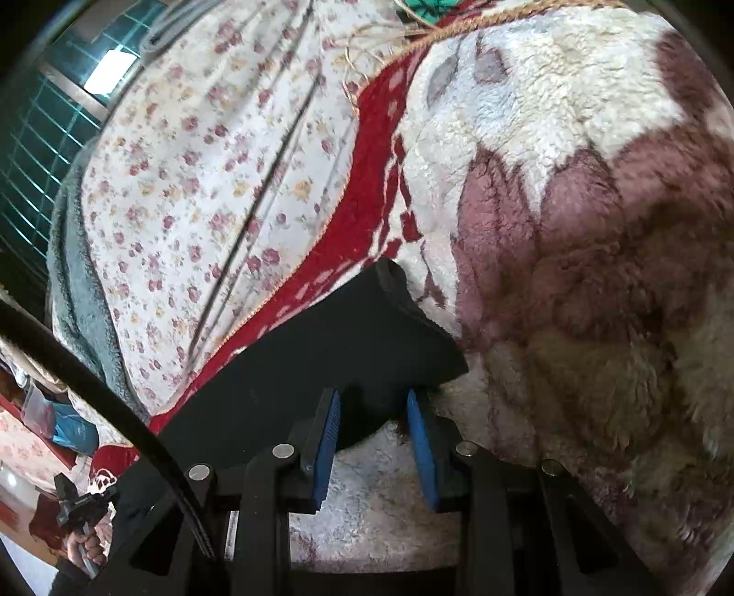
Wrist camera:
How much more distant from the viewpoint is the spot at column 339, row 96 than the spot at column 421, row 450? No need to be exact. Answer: approx. 18cm
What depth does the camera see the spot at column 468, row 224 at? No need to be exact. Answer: approx. 11cm
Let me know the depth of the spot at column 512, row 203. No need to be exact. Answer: approx. 8cm
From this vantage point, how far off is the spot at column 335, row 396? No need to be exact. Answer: approx. 11cm
